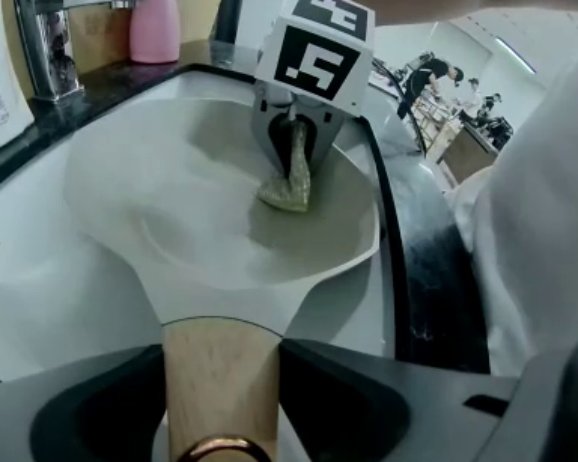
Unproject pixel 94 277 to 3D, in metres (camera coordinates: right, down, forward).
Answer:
(-0.141, 0.036, 0.125)

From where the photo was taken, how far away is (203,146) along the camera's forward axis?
0.290 metres

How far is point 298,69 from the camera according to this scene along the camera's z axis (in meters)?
0.158

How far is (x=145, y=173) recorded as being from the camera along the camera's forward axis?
0.764ft

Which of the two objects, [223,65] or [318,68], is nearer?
[318,68]

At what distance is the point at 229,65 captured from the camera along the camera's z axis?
342 millimetres

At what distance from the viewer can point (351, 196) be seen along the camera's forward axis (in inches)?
9.81

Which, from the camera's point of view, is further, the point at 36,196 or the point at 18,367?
the point at 36,196

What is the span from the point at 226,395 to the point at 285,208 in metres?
0.237

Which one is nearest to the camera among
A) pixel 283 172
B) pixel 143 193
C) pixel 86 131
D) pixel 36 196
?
pixel 36 196

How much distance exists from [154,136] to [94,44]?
0.187 meters

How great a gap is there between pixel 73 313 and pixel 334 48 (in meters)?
0.258

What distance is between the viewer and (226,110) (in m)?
0.291

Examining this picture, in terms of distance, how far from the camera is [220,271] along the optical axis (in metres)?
0.211

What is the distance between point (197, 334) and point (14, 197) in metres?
0.198

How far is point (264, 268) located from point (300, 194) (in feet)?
0.330

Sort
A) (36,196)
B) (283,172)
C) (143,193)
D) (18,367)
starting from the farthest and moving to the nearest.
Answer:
(283,172)
(143,193)
(36,196)
(18,367)

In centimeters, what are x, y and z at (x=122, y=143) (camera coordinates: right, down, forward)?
(-17.6, -10.1, 19.6)

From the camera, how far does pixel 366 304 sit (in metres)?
0.155

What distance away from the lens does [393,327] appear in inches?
5.72

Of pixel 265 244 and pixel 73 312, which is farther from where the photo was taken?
pixel 265 244

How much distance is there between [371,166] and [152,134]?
269 millimetres

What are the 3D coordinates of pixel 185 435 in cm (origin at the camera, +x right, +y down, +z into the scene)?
(-2.9, 7.0, 5.5)
